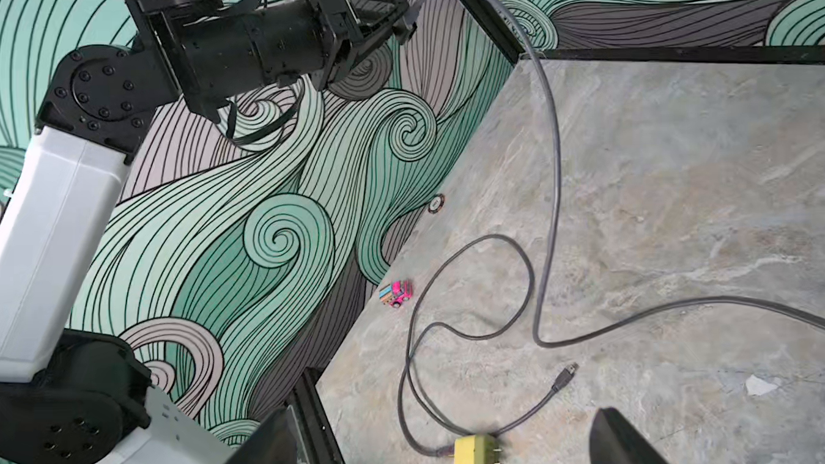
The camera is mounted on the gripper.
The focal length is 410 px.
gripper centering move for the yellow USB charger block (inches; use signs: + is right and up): 1.7, -13.7
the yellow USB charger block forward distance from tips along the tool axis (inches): 9.1
